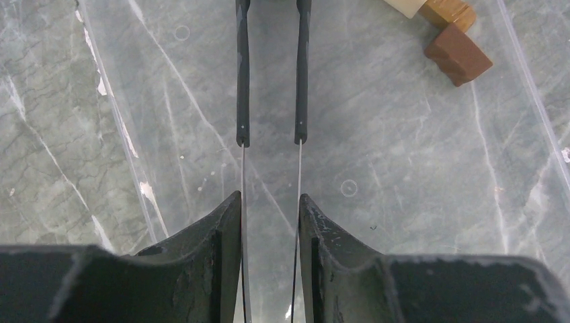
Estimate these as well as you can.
the spot at pixel (494, 114) depth estimate: 0.189 m.
the spot at pixel (268, 41) depth estimate: 0.191 m.
the spot at pixel (555, 227) depth estimate: 0.186 m.
the spot at pixel (107, 74) depth estimate: 0.191 m.
the spot at pixel (294, 147) depth estimate: 0.189 m.
